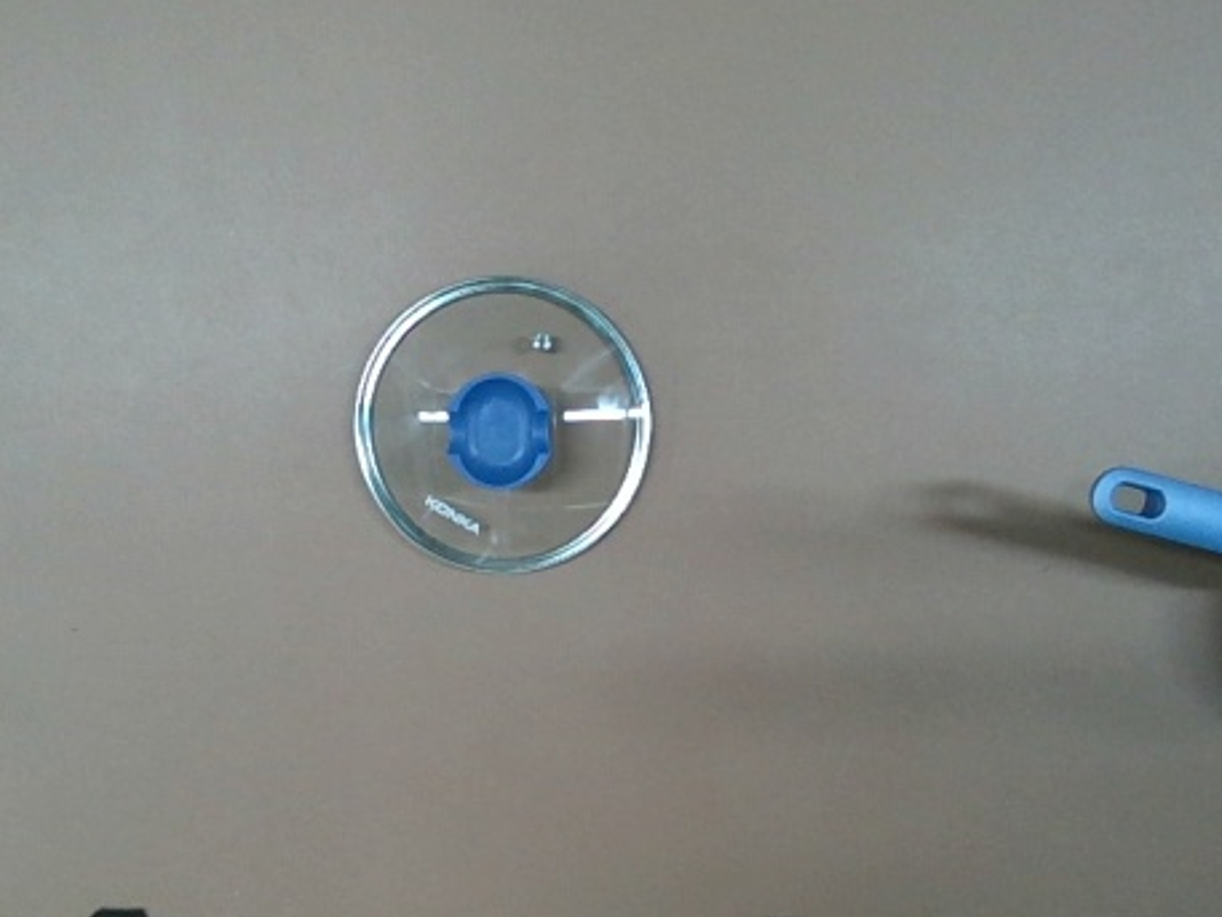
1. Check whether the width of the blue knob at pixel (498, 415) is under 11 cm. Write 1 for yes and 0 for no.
1
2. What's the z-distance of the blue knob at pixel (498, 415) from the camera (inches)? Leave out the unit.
21.9
